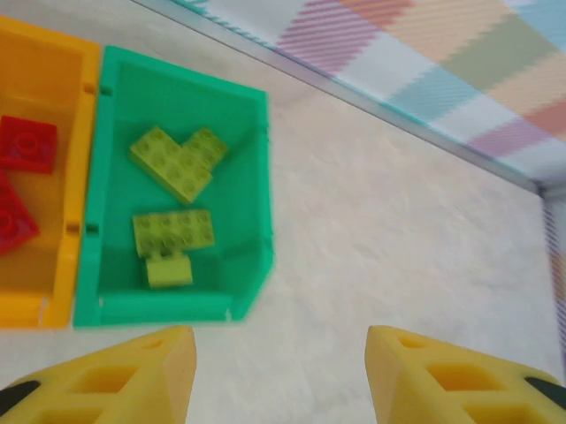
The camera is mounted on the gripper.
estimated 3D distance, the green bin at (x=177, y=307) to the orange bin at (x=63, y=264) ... 3.2 in
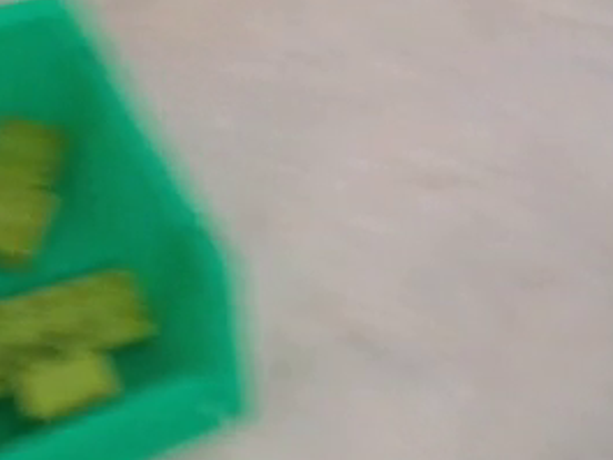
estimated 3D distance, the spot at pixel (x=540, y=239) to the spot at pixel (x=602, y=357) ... 2.6 in
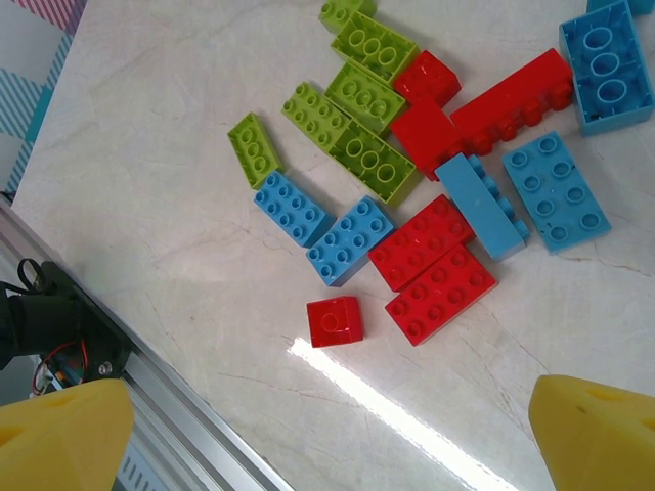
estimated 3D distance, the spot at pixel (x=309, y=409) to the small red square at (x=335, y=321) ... 3.0 in
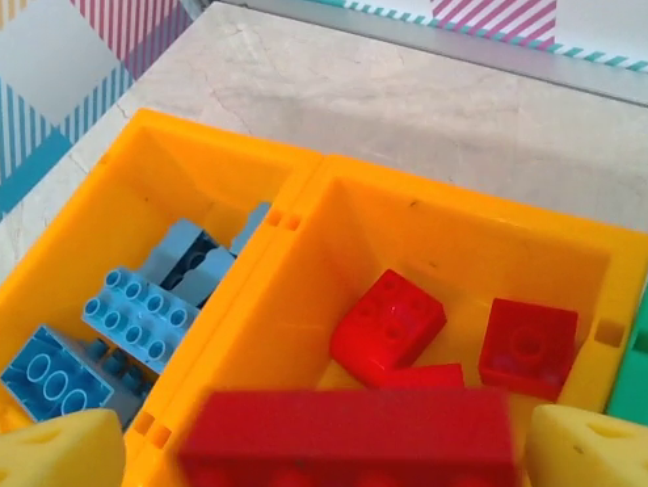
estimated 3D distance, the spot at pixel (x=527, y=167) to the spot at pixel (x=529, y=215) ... 4.4 in
